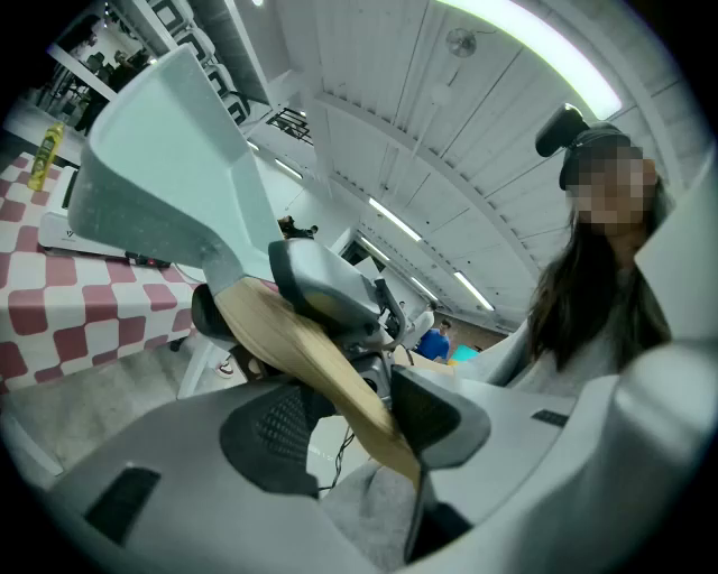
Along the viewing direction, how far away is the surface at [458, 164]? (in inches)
Around 60.2in.
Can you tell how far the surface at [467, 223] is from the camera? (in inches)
It's 87.6in away.
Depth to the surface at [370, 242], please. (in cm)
The camera is 461.5cm from the surface at [370, 242].
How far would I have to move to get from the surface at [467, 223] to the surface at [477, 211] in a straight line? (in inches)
About 20.6in apart.
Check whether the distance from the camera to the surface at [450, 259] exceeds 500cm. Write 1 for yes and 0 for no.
0
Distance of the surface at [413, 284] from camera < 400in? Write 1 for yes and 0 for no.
1
